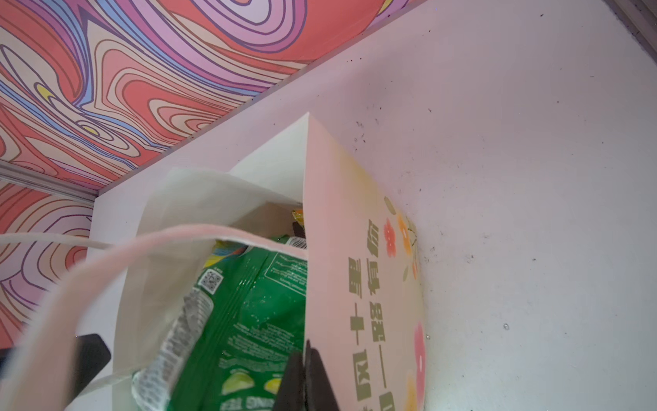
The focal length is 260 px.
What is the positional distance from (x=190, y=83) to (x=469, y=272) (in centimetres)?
58.4

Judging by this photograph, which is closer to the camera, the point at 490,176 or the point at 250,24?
the point at 490,176

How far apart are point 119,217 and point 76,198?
0.222 m

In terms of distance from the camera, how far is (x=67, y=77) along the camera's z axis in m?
0.457

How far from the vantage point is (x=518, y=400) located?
0.896 feet

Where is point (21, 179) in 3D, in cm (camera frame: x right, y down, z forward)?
(-81.8, -6.7, 60.9)

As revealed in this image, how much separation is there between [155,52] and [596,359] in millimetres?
715

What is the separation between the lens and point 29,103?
48.0cm

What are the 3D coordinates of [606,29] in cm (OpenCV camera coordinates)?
(31.3, -18.6, 34.3)

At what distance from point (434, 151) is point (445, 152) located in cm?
1.4

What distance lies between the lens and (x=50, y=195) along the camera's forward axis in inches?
26.24

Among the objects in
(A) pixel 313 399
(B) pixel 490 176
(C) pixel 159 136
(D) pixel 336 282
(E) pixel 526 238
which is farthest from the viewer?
(C) pixel 159 136

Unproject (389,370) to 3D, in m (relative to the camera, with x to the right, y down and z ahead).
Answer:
(0.035, 0.092, 0.156)

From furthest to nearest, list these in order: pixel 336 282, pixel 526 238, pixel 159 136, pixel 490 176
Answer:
pixel 159 136 → pixel 490 176 → pixel 526 238 → pixel 336 282

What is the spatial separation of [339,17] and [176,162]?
462 millimetres

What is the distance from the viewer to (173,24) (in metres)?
0.428

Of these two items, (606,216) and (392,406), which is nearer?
(392,406)

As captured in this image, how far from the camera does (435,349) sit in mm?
309

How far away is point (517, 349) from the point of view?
0.934 ft

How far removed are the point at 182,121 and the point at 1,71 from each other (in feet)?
1.007

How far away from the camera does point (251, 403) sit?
0.114 m

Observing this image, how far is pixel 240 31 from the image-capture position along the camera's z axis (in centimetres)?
46.2

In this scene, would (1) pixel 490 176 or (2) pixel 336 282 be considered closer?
(2) pixel 336 282
